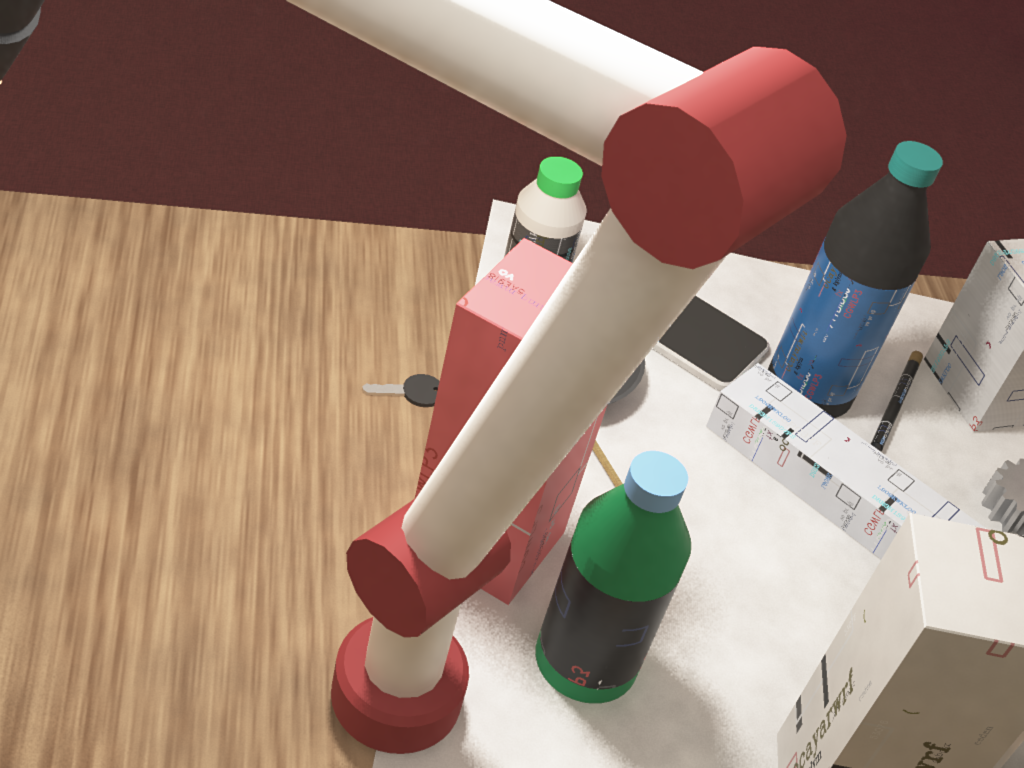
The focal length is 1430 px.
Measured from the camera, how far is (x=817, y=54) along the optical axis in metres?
3.033

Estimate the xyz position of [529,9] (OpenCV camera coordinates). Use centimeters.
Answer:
(0.6, -12.8, 49.0)

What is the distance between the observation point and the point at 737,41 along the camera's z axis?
3.009 metres

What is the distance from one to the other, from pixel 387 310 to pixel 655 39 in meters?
2.091

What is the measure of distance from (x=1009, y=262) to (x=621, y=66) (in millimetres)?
599

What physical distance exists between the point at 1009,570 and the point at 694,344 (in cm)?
39.7

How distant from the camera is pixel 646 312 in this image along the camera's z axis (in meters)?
0.500

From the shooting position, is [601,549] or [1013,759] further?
[1013,759]

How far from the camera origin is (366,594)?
2.281 feet

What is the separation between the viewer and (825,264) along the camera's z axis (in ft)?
3.083

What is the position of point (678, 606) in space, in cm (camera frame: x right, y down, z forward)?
(10.1, 13.5, 86.9)

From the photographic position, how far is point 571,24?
483mm

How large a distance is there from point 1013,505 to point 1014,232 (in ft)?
6.186

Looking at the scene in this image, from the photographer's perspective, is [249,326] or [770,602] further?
[249,326]

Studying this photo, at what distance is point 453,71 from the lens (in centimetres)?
50.6

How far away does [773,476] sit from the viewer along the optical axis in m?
0.960
